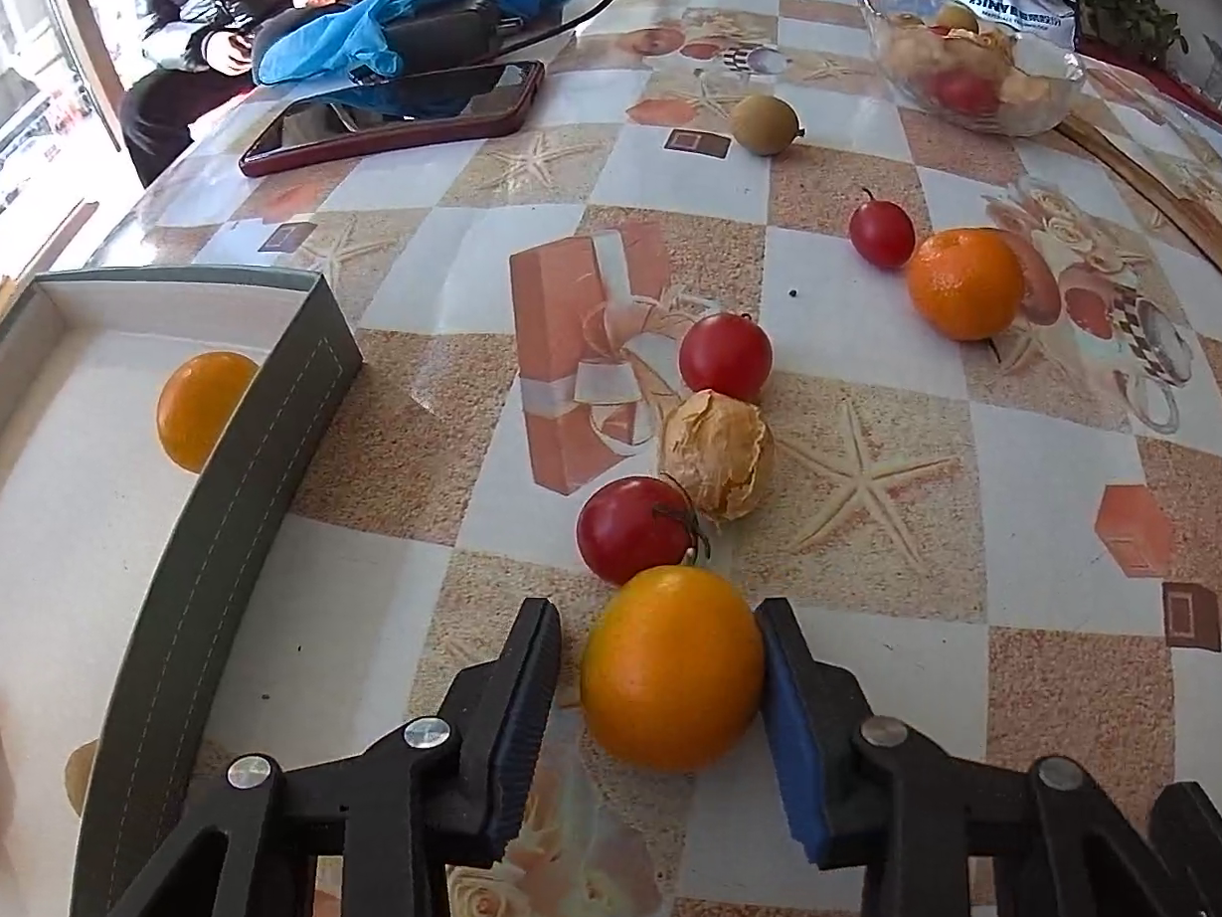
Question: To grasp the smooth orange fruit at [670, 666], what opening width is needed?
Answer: 32 mm

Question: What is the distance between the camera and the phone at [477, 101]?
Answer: 245 mm

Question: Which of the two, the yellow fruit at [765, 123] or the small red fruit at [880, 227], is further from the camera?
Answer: the yellow fruit

